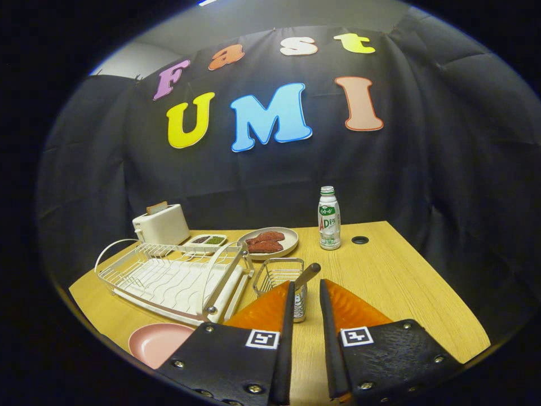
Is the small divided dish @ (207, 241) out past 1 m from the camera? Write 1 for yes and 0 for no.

0

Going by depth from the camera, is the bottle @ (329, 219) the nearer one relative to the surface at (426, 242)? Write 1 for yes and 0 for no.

1

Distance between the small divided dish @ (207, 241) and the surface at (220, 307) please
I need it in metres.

0.395 m

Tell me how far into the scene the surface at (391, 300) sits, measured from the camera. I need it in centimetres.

22.4 cm

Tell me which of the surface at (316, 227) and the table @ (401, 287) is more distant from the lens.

the surface at (316, 227)

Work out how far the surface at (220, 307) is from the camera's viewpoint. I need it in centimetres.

28.1 cm

